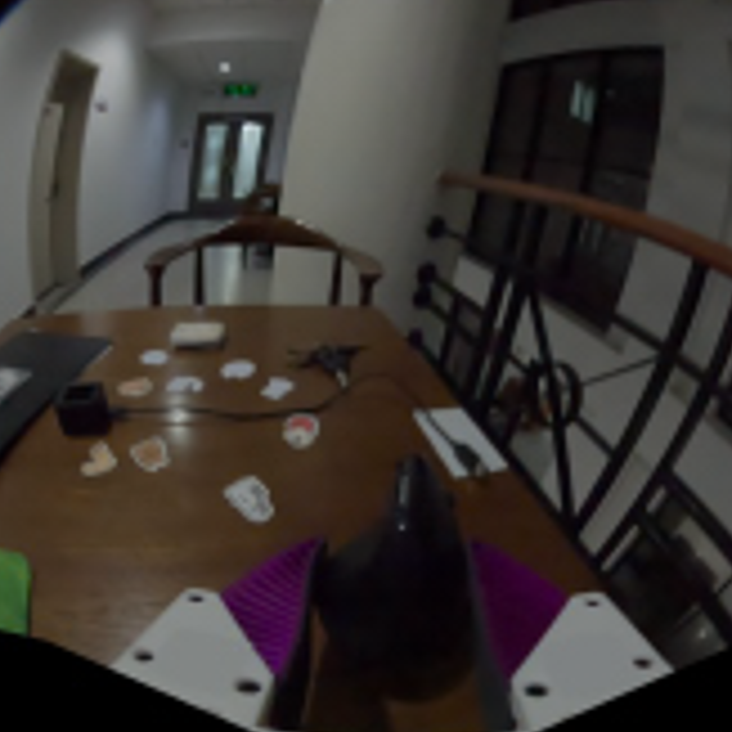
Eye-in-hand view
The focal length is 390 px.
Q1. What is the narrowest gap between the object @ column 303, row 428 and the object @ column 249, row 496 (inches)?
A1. 2.1

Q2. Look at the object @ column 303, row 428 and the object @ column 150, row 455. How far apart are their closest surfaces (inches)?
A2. 4.1

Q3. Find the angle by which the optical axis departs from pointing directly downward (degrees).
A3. 63

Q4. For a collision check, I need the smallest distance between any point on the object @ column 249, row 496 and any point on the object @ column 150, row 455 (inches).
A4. 2.3

